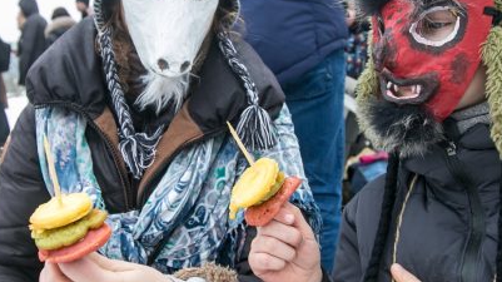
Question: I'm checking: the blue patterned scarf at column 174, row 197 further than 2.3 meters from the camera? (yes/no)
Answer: No

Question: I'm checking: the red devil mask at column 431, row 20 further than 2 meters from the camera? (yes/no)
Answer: No

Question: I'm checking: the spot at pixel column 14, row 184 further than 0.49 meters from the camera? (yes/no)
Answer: Yes

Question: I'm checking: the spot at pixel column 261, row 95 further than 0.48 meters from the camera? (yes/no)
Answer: Yes

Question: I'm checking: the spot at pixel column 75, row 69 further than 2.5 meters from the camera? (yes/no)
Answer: No

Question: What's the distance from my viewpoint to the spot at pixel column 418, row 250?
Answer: Its depth is about 0.892 meters.

